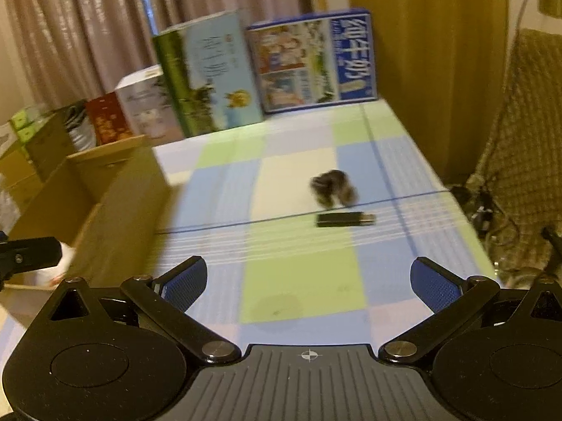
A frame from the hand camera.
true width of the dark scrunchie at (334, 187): 5.7 cm
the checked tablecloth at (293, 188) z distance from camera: 52.6 cm
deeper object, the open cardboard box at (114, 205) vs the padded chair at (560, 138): the padded chair
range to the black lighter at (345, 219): 44.3 cm
